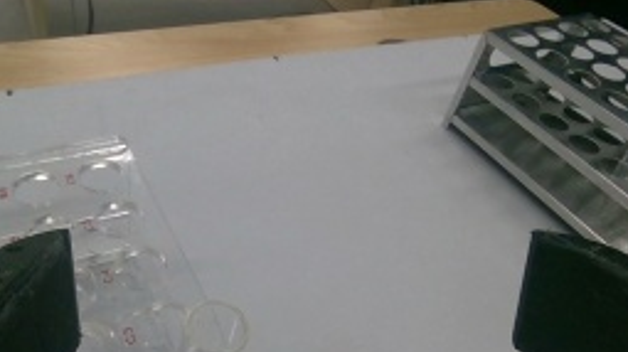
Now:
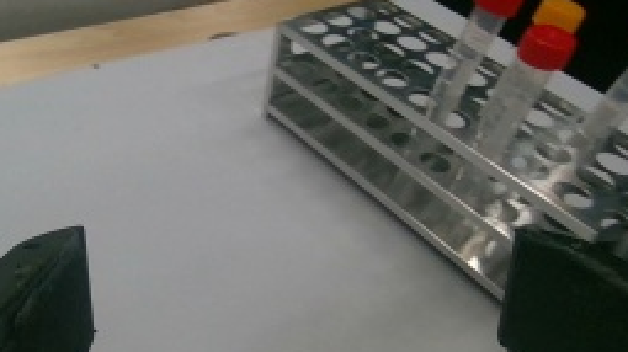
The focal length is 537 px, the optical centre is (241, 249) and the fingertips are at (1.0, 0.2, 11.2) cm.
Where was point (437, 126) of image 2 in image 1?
out of view
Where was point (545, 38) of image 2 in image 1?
out of view
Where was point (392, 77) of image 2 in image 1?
[614, 99]
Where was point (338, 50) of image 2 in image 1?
[550, 65]
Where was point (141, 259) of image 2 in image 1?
[334, 252]
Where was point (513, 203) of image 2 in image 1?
out of view
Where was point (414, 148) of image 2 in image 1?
out of view
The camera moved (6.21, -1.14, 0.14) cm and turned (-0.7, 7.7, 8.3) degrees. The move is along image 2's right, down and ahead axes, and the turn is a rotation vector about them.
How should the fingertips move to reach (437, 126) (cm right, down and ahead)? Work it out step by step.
Match in image 1: out of view, so can't triangulate
Depth ≈ 28.4 cm
Right of the camera = (x − centre x) × depth / focal length = (437 − 241) × 28.4 / 537 = 10.4 cm
Down from the camera = (y − centre y) × depth / focal length = (126 − 249) × 28.4 / 537 = -6.5 cm
From the fingertips = (right, down, depth) − fingertips = (10.4, -6.5, 28.4) − (1.0, 0.2, 11.2) = (9.4, -6.7, 17.2) cm
Between the fingers? no
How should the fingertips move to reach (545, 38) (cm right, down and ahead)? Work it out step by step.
Match in image 1: out of view, so can't triangulate
Depth ≈ 22.7 cm
Right of the camera ≈ 13.0 cm
Down from the camera ≈ -9.0 cm
From the fingertips = (right, down, depth) − fingertips = (13.0, -9.0, 22.7) − (1.0, 0.2, 11.2) = (12.0, -9.2, 11.5) cm
Between the fingers? no
